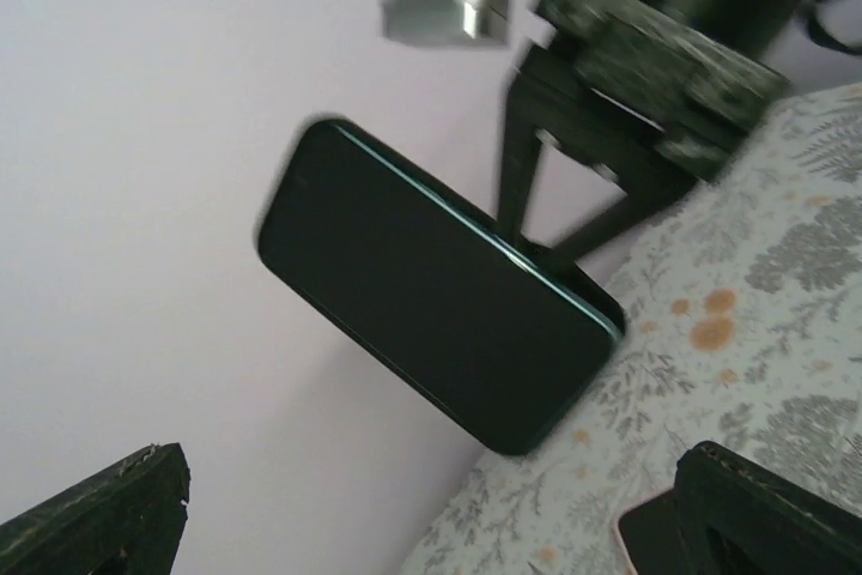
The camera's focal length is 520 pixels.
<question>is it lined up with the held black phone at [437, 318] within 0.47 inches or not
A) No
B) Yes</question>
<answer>A) No</answer>
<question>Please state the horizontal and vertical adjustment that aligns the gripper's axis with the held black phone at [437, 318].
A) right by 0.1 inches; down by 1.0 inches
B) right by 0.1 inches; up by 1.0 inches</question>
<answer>A) right by 0.1 inches; down by 1.0 inches</answer>
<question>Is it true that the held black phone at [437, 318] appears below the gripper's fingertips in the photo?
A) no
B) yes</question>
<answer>A) no</answer>
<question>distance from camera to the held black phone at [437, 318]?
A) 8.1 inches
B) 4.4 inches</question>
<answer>A) 8.1 inches</answer>
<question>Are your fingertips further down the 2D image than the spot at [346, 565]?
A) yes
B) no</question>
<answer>B) no</answer>
